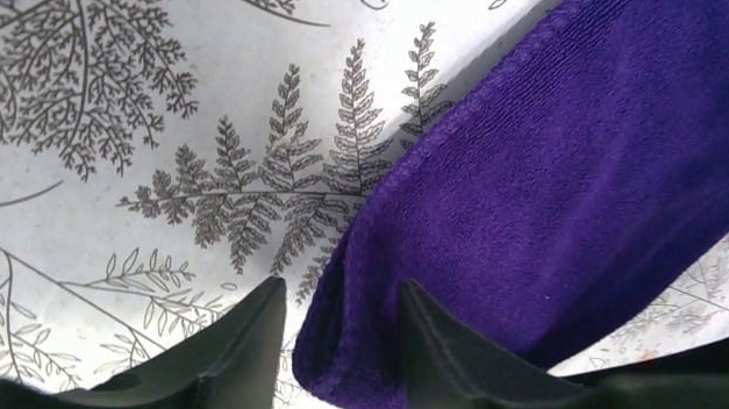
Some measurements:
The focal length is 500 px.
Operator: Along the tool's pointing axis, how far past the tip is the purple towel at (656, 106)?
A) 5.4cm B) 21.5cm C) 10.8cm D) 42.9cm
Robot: A
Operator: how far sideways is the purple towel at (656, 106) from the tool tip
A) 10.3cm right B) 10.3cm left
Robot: A
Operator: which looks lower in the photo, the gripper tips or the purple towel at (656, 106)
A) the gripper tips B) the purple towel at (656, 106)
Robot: A
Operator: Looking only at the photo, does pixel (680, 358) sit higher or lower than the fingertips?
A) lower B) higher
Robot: A
